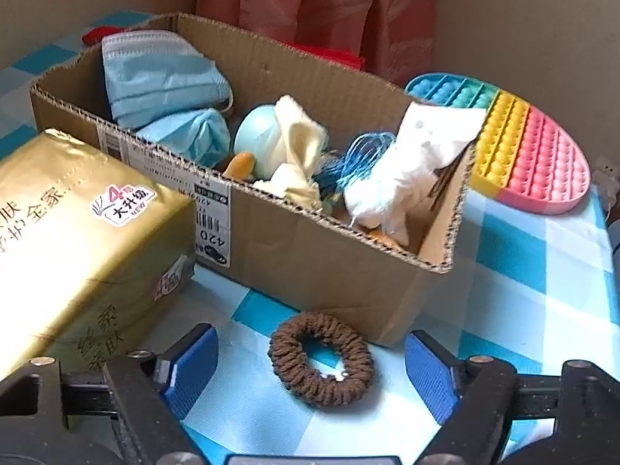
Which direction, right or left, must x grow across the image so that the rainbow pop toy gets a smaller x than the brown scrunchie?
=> left
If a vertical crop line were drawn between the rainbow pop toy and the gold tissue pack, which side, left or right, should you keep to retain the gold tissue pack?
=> left
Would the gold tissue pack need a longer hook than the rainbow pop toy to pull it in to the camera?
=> no
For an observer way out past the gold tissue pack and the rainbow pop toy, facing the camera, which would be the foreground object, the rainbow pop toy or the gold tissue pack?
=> the rainbow pop toy
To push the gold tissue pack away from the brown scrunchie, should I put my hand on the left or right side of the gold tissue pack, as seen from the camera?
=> right
